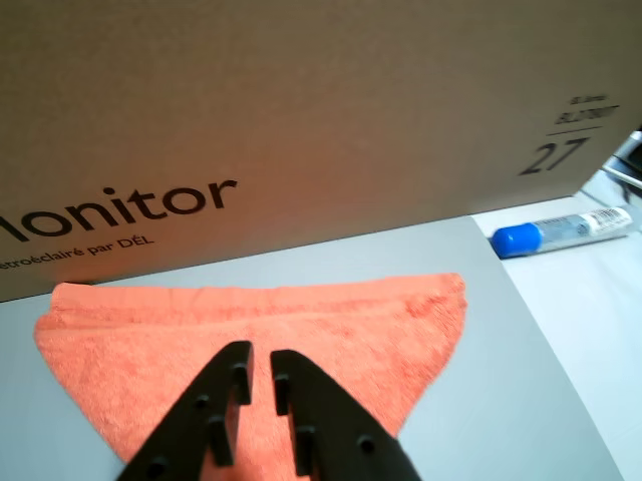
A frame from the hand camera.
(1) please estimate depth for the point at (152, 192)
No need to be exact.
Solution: ~215 millimeters
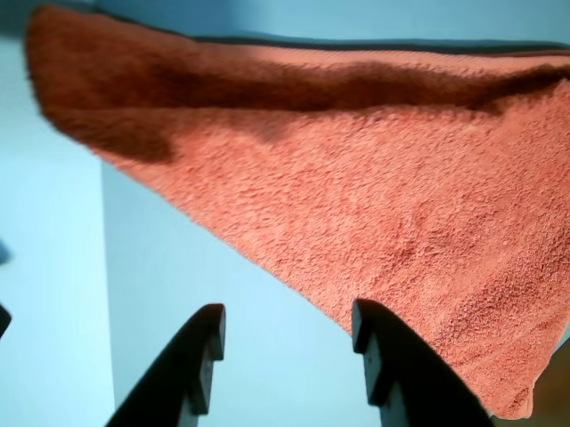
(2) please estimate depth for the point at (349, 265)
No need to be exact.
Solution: ~158 millimeters
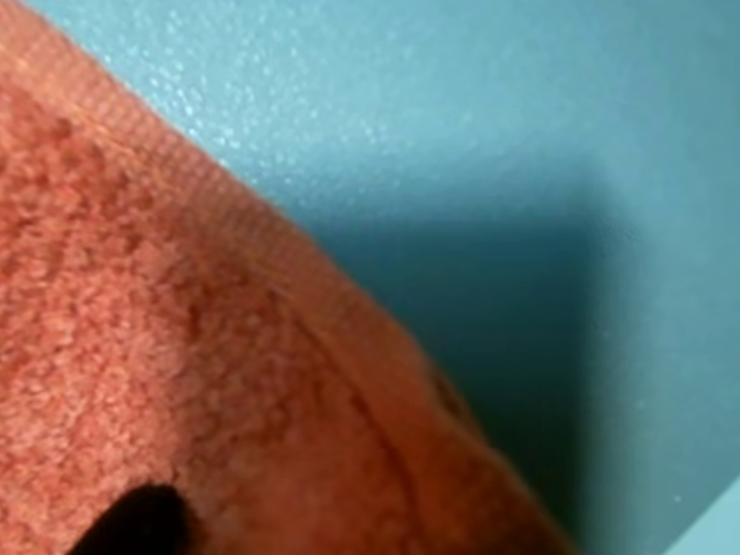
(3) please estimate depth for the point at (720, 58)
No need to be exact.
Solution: ~74 millimeters
